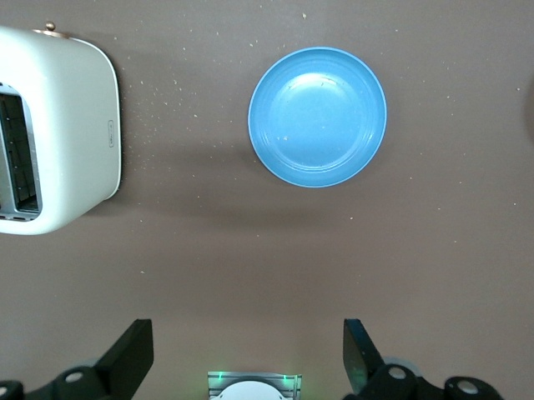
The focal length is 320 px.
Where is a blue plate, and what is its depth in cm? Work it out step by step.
Position in the image: (318, 112)
Edges: (317, 47), (317, 187)
Apparent size = 187 - 47 = 140 px
Real size ~ 19.7 cm
Distance = focal length * real size / apparent size = 320 * 19.7 / 140 = 45.0 cm
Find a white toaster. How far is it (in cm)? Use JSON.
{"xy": [60, 122], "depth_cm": 33.9}
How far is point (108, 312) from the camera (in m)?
0.61
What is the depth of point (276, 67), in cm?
44.1
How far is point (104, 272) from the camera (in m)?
0.58
